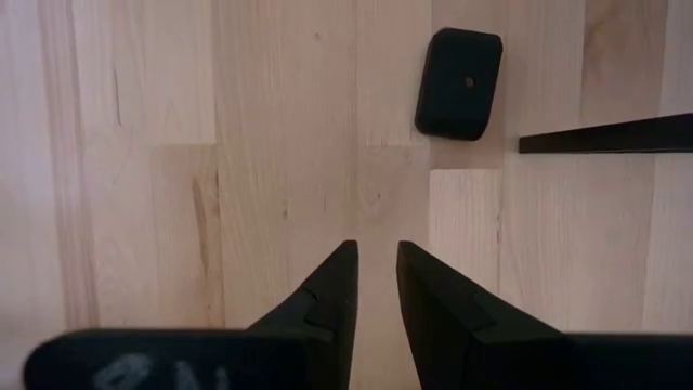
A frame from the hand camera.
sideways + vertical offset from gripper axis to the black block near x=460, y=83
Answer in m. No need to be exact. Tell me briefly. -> Move the gripper 0.06 m right and 0.05 m up.
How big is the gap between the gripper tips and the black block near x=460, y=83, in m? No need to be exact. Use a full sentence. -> The distance separating the black block near x=460, y=83 from the fingertips is 0.14 m.
